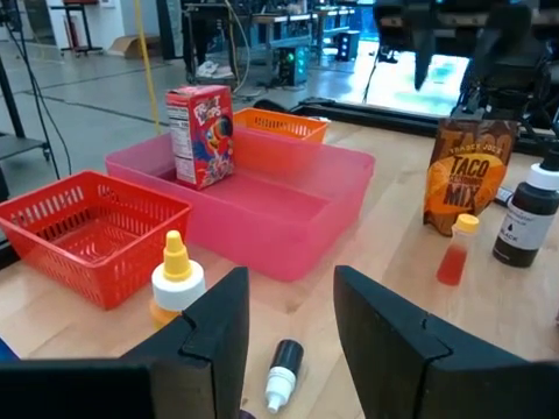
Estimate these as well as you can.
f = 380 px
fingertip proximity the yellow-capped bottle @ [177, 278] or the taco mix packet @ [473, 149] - The yellow-capped bottle.
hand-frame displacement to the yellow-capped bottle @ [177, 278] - Left 4.9 cm / down 4.0 cm / forward 7.0 cm.
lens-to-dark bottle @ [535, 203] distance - 32.5 cm.
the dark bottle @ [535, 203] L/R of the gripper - Right.
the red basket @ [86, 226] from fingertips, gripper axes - Left 19.2 cm / down 9.6 cm / forward 27.8 cm.
